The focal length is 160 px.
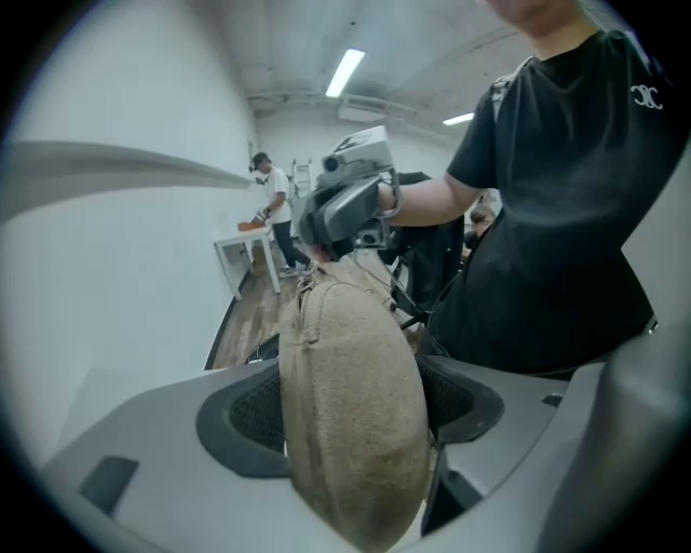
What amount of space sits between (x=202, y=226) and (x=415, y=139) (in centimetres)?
510.9

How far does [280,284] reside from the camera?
7.047 feet

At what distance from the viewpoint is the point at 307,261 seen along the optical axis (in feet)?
7.484

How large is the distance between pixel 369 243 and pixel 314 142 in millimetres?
4510

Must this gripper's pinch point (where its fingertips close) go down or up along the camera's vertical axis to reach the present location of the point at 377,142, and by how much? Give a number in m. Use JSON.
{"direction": "up", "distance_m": 0.201}

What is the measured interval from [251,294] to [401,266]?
1891mm

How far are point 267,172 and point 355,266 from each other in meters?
1.764

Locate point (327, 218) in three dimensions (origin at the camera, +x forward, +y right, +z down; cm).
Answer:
(10.6, -1.6, -3.9)

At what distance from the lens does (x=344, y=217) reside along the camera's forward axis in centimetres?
11.6

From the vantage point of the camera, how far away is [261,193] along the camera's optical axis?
358.5cm

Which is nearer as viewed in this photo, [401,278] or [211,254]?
[401,278]

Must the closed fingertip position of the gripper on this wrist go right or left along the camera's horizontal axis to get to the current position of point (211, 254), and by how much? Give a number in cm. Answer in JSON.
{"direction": "left", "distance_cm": 143.8}

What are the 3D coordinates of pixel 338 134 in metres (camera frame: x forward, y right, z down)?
(3.262, -0.325, -3.507)

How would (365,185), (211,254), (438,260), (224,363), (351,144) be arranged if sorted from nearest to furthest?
1. (365,185)
2. (351,144)
3. (438,260)
4. (224,363)
5. (211,254)

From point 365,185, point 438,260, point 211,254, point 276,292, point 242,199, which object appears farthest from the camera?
point 242,199

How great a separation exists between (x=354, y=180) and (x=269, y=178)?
6.643 feet

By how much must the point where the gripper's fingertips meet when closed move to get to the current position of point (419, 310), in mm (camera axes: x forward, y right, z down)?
(851, 413, 157)

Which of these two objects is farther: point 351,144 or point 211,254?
point 211,254

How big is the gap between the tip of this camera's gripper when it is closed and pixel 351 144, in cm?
23.0

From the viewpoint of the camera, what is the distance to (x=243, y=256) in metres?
2.289

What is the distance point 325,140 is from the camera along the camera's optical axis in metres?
3.272

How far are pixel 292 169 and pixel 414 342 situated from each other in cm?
430.1

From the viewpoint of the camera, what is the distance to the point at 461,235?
60.1 cm

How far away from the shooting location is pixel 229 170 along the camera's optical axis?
5.064 ft

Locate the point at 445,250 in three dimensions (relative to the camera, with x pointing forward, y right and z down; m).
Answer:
(0.653, 0.409, -0.117)

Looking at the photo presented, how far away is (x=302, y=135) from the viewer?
3.106 m

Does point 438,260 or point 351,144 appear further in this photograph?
point 438,260
